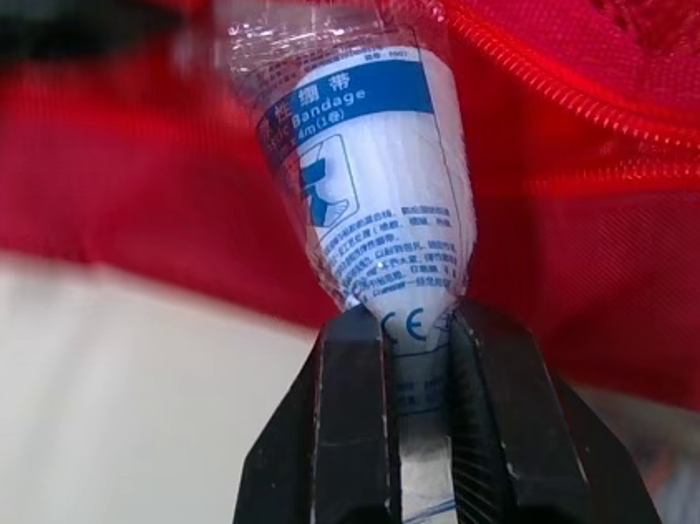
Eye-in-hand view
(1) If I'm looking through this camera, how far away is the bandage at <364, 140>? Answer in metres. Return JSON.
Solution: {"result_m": 0.097}
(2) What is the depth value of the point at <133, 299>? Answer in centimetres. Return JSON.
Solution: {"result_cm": 16.0}
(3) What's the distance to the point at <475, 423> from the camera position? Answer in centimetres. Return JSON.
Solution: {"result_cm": 7.1}
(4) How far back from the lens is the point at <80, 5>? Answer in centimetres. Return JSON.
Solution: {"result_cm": 12.5}
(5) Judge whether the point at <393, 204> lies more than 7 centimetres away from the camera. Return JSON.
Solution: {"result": true}
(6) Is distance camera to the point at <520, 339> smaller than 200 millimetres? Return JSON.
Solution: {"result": true}
